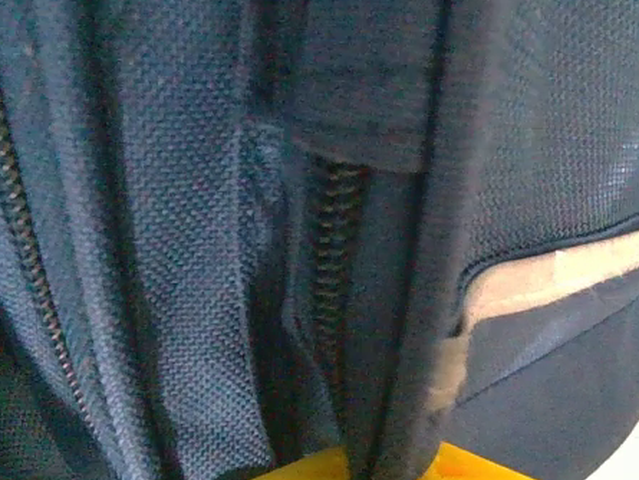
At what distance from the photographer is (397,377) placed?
0.219ft

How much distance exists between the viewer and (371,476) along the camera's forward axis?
0.073 m

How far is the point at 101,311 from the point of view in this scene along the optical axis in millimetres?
83

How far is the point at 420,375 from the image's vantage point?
0.214 feet

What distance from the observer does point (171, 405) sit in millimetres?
93

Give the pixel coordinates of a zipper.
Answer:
[335, 253]

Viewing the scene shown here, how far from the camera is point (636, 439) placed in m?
0.551

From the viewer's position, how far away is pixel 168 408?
94 millimetres

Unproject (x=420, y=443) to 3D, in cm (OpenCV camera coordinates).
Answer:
(1.3, 2.6, 6.9)

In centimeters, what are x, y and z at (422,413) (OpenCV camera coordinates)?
(1.3, 2.1, 6.7)

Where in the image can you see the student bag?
[171, 203]

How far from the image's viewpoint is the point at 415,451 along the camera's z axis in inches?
2.75

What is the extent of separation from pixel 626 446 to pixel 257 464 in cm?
59.6
